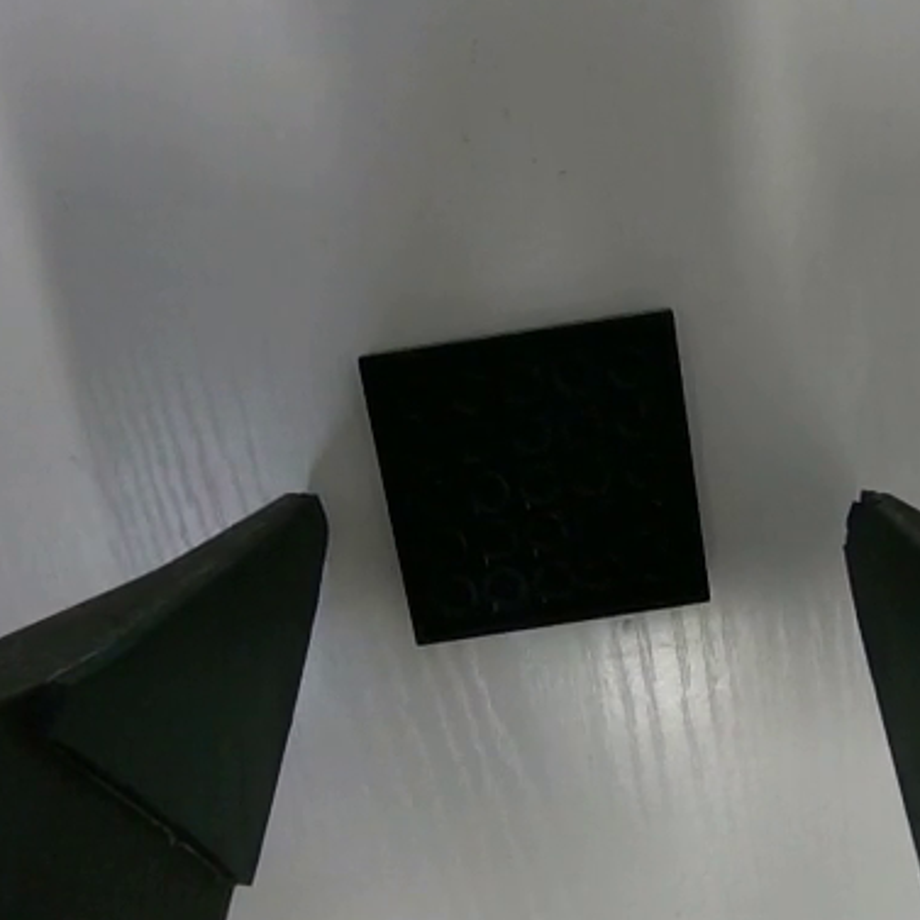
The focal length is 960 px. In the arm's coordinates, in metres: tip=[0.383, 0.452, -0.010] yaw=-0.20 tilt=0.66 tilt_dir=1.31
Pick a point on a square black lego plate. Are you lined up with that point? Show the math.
Square black lego plate: at (530, 450)
Going straight down, the gripper lands at: (582, 508)
Offset right in the image ≈ -0.008 m
Offset up in the image ≈ 0.010 m
Image right, in the arm's axes = (cos(yaw), sin(yaw)) = (cos(-0.20), sin(-0.20)) = (0.980, -0.199)
Image up, in the arm's axes = (-sin(yaw), cos(yaw)) = (0.199, 0.980)
Move = offset right × image right + offset up × image up = -0.008 × (0.980, -0.199) + 0.010 × (0.199, 0.980) = (-0.006, 0.011) m
Target = tip + move = (0.383, 0.452) + (-0.006, 0.011) = (0.377, 0.463) m
Distance to move = √((-0.006)² + 0.011²) = 0.013 m
Lined up (within 0.02 m)? 0.013 < 0.02, so yes
